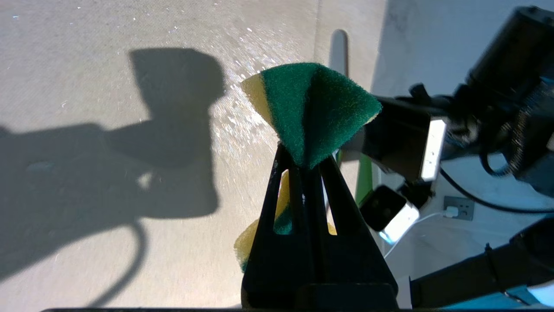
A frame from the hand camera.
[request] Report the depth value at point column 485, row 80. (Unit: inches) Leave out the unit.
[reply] 8.8
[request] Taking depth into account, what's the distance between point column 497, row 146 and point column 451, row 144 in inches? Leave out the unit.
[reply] 1.7
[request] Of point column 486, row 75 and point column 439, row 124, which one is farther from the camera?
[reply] point column 486, row 75
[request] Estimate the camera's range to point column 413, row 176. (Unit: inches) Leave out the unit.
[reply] 7.8
